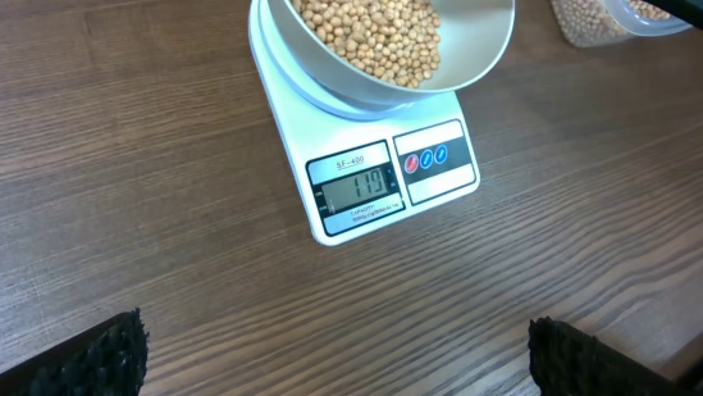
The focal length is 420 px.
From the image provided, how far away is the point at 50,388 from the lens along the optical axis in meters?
0.067

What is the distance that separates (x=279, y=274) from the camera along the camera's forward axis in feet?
0.945

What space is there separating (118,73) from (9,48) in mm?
61

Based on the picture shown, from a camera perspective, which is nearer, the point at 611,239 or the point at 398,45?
the point at 398,45

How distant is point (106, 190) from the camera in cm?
25.9

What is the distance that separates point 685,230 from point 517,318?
25.5 cm

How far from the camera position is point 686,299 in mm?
438

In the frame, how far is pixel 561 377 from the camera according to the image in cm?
8.7

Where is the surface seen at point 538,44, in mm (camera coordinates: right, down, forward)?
(190, -157, 419)

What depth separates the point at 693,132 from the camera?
0.485 meters

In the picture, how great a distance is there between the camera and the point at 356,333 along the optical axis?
0.301m

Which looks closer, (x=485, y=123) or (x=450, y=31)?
(x=450, y=31)

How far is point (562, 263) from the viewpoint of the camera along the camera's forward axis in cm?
38.2

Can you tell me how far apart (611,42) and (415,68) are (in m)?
0.258

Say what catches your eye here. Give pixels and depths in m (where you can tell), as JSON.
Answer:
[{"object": "clear plastic tub", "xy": [603, 10]}, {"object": "white scale", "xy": [384, 178], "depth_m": 0.310}, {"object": "white bowl", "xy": [482, 17], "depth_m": 0.288}]

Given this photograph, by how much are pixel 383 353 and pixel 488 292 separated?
0.347 ft

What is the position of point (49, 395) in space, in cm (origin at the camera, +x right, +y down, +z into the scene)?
(-4.9, 3.2, 6.6)
